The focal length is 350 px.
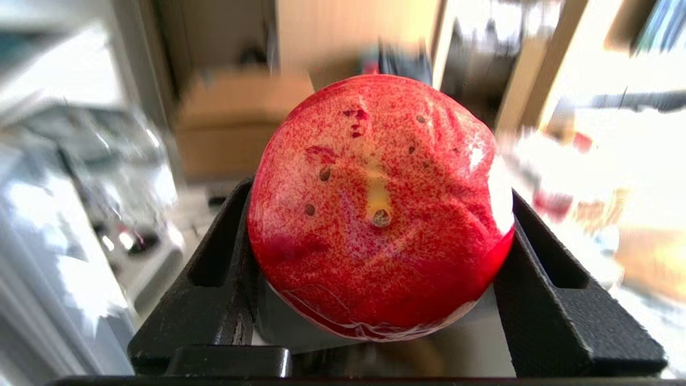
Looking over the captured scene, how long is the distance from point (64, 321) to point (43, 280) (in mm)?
46

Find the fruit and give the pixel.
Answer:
(378, 206)

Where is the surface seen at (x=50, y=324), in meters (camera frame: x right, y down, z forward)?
(-0.234, 0.104, 0.277)

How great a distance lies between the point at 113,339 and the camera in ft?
1.119

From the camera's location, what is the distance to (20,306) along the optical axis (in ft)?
0.841

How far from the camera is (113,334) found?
341mm

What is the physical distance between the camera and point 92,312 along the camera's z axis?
1.034ft

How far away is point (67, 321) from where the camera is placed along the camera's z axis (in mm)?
289

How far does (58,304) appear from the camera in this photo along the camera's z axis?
27.9cm

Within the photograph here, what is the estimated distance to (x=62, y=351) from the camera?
29.1 centimetres

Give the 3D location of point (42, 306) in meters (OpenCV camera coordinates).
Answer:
(-0.232, 0.087, 0.268)

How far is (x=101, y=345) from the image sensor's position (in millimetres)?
326
